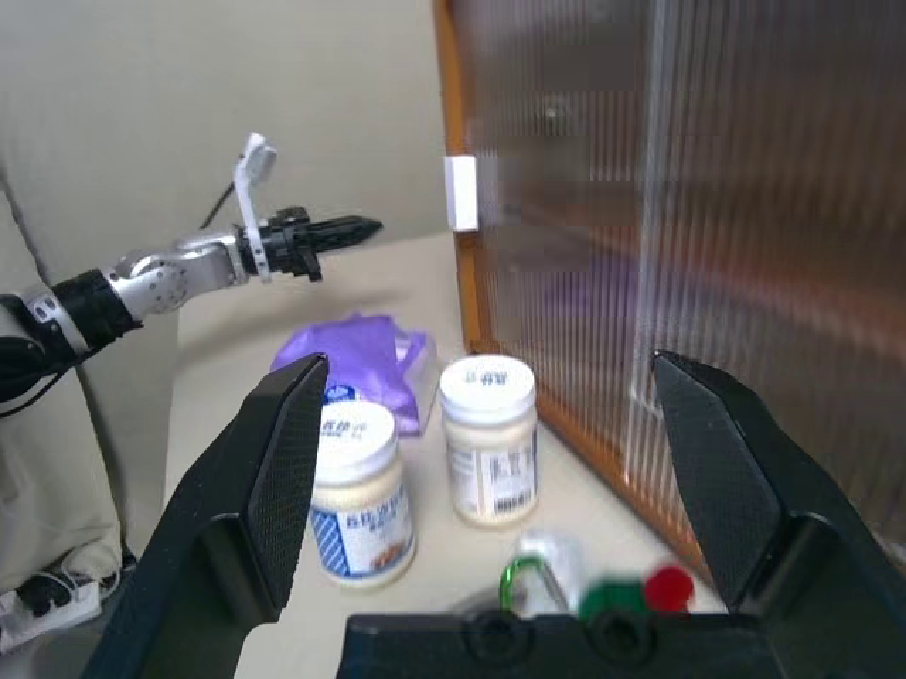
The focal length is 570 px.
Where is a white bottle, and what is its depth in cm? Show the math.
Location: (489, 388)
Edge pixels: (485, 355), (498, 525)
Size in the image = √((498 - 485)² + (525 - 355)²) = 170 px
Real size ≈ 10.2 cm
Depth = focal length · real size / size in the image = 570 · 10.2 / 170 = 34.2 cm
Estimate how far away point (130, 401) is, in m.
0.878
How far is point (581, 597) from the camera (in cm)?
20.1
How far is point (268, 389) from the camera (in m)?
0.090
